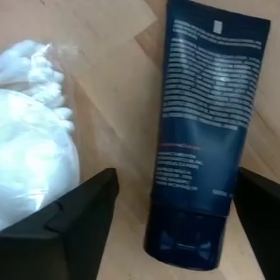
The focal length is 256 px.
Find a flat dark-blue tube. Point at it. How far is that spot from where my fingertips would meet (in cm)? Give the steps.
Where the fingertips would meet: at (179, 181), depth ~ 10.9 cm
Flat dark-blue tube: at (206, 133), depth ~ 9.0 cm
Forward = object depth - fingertip depth = 9.0 - 10.9 = -1.9 cm
Right of the fingertips ~ 0.8 cm
Down from the fingertips ~ -2.0 cm
Distance = sqrt(forward**2 + right**2 + down**2) = sqrt((-1.9)**2 + 0.8**2 + (-2.0)**2) = 2.9 cm
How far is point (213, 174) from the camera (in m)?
0.088
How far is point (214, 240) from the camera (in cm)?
8.6
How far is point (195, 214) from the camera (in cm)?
8.5
